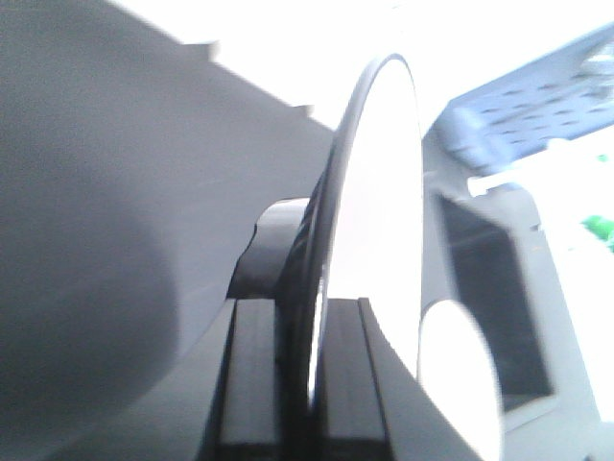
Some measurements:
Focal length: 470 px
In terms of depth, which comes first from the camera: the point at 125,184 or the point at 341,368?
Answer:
point at 341,368
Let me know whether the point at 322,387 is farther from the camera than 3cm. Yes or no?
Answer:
Yes.
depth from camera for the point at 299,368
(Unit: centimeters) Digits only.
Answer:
8.0
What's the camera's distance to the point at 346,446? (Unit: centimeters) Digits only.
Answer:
6.6
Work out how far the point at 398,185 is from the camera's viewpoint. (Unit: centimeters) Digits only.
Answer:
23.4
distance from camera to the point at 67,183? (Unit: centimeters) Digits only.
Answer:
25.0
